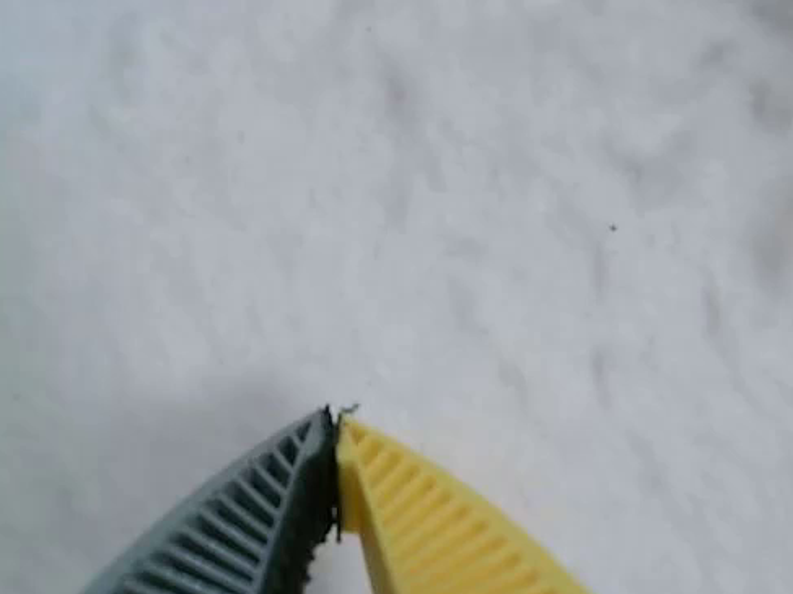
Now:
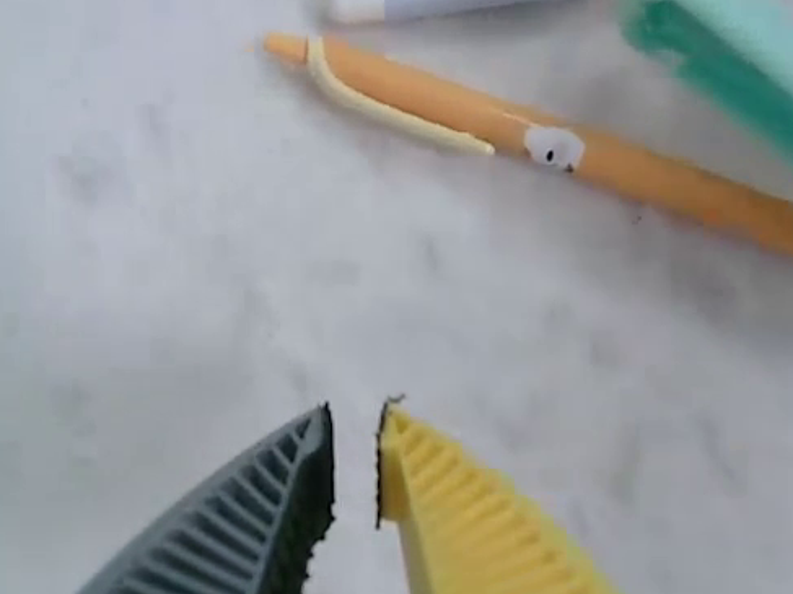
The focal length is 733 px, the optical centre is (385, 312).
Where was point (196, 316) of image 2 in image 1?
[292, 6]
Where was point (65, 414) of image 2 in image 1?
[118, 88]
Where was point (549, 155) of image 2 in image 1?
out of view
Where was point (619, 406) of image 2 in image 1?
[784, 176]
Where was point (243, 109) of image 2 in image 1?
out of view
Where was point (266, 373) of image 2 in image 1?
[358, 78]
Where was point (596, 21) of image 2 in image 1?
out of view
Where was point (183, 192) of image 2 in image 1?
out of view
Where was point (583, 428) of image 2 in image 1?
[735, 196]
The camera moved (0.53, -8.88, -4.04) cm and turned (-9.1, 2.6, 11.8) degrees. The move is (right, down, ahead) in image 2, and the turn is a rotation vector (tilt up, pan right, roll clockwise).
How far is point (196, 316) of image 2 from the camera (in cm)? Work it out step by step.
Match in image 1: (292, 6)
Lens distortion: small
Without the rotation = (292, 6) rotated by (9.1, -2.6, -11.8) degrees = (170, -112)
Shift in y = -112 − 316 = -428 px
Pixels from centre = -112 − 312 = -424 px
Depth = (focal length × move down − pixels from centre × move ahead) ÷ shift = (733 × (-8.88) − (-424) × (-4.04)) ÷ (-428) = (-6509.04 − 1712.96) ÷ (-428) = -8222 ÷ (-428) = 19.2 cm
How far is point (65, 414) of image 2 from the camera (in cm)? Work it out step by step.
Match in image 1: (118, 88)
Lens distortion: small
Without the rotation = (118, 88) rotated by (9.1, -2.6, -11.8) degrees = (7, 18)
Shift in y = 18 − 414 = -396 px
Pixels from centre = 18 − 312 = -294 px
Depth = (focal length × move down − pixels from centre × move ahead) ÷ shift = (733 × (-8.88) − (-294) × (-4.04)) ÷ (-396) = (-6509.04 − 1187.76) ÷ (-396) = -7696.8 ÷ (-396) = 19.4 cm
